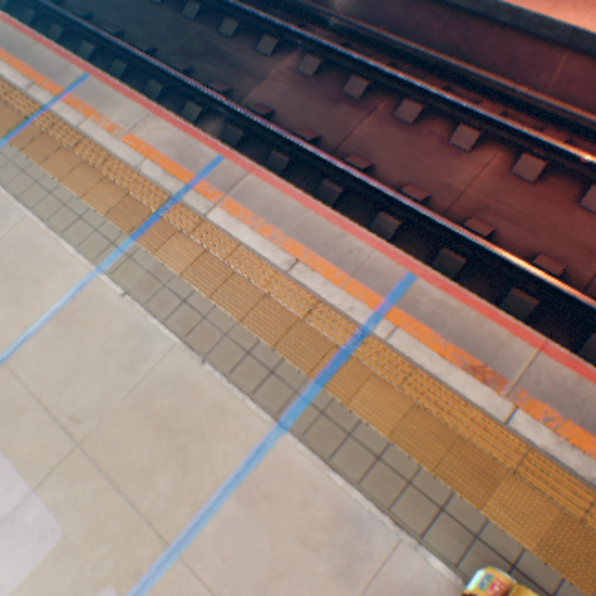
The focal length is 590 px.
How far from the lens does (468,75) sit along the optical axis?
9.98 m

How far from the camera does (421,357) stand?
21.3 feet

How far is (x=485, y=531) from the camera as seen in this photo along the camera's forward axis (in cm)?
572

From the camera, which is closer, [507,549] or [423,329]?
[507,549]

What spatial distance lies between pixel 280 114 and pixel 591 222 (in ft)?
16.1

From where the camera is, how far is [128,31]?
1118 cm

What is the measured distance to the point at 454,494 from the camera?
231 inches

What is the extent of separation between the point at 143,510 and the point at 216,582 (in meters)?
0.97

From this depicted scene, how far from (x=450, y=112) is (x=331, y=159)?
213cm

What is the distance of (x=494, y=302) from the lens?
8128mm

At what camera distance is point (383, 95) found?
9943 mm

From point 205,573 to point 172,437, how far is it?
4.32ft

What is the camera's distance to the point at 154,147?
8.08 m

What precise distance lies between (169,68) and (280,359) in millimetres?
6321

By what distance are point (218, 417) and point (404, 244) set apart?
3.90 m

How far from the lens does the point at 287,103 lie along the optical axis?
1000 cm

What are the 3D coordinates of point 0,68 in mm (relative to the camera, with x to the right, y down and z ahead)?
(-5049, -3904, 9088)

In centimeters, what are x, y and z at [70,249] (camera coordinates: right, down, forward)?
(-302, -64, 733)

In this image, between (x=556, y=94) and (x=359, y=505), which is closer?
(x=359, y=505)

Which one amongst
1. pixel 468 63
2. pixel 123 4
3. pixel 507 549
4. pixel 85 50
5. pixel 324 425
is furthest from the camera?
pixel 123 4

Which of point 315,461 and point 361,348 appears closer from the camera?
point 315,461

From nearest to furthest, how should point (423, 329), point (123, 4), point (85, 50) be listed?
point (423, 329)
point (85, 50)
point (123, 4)

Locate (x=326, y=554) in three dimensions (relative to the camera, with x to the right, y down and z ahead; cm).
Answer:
(21, 234, 562)
